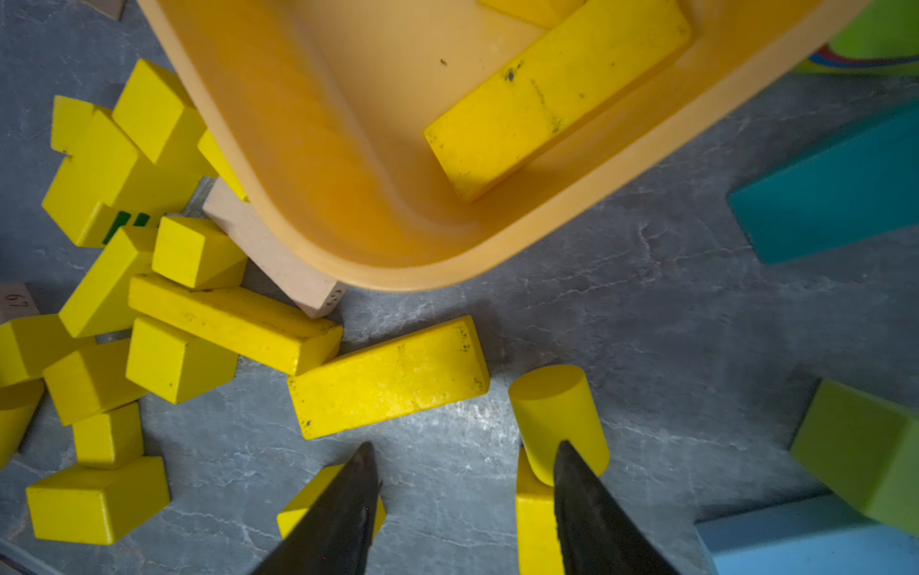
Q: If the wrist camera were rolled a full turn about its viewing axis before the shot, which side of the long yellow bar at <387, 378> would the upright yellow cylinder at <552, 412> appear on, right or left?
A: right
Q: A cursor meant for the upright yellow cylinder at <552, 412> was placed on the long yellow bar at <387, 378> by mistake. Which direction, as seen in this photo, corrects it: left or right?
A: right
